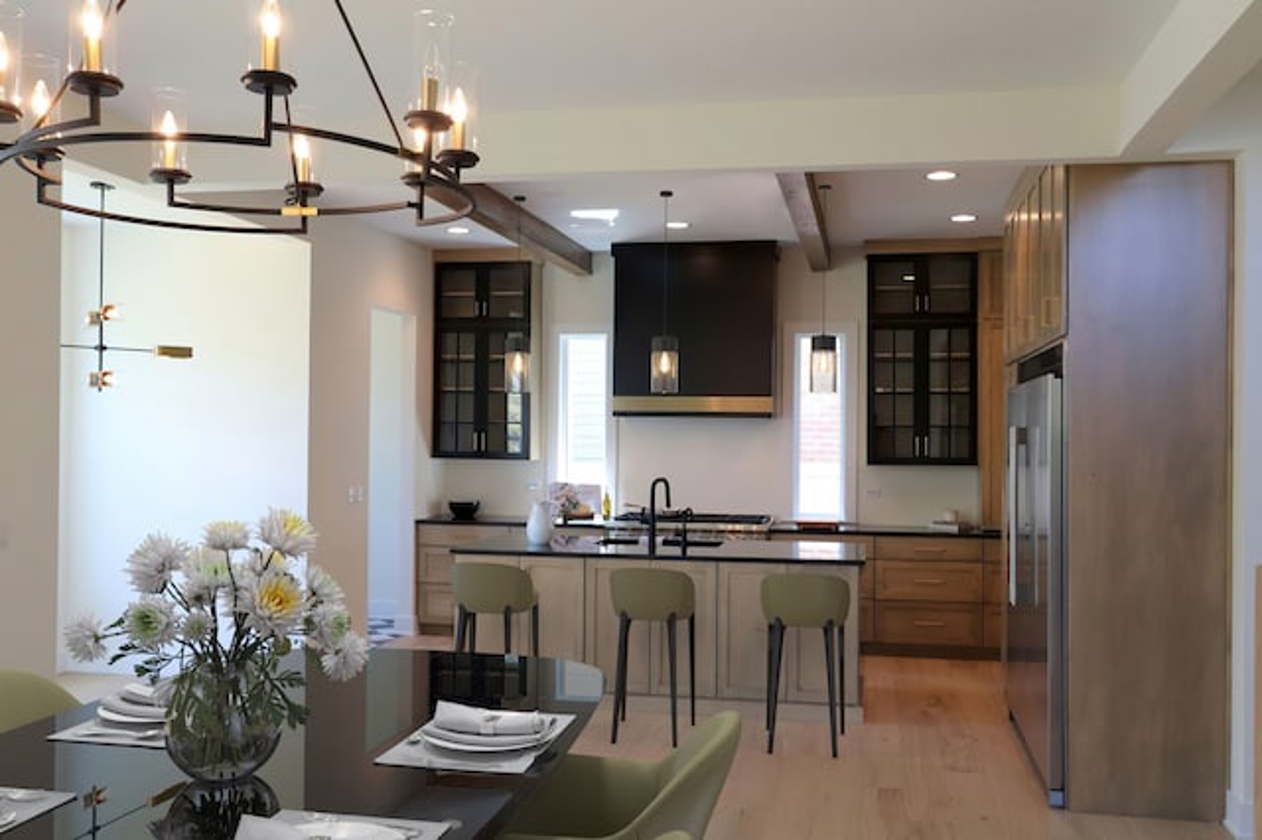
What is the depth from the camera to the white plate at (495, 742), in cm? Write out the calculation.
Edge pixels: (419, 739), (554, 732)
True size across the view ~ 28.5 cm
Size in pixels = sqrt((554 - 419)**2 + (739 - 732)**2) = 135 px
Focal length ~ 1080 px
Distance = focal length * true size / size in pixels = 1080 * 28.5 / 135 = 228.0 cm
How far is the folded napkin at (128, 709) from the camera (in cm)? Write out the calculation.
Edge pixels: (100, 700), (164, 715)
True size across the view ~ 15.1 cm
Size in pixels = sqrt((164 - 100)**2 + (715 - 700)**2) = 66 px
Distance = focal length * true size / size in pixels = 1080 * 15.1 / 66 = 247.1 cm
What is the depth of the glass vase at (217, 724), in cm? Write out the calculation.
Edge pixels: (164, 726), (285, 726)
True size across the view ~ 21.7 cm
Size in pixels = 285 - 164 = 121 px
Distance = focal length * true size / size in pixels = 1080 * 21.7 / 121 = 193.7 cm
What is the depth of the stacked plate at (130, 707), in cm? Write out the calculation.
Edge pixels: (98, 705), (165, 709)
True size across the view ~ 15.4 cm
Size in pixels = sqrt((165 - 98)**2 + (709 - 705)**2) = 67 px
Distance = focal length * true size / size in pixels = 1080 * 15.4 / 67 = 248.2 cm
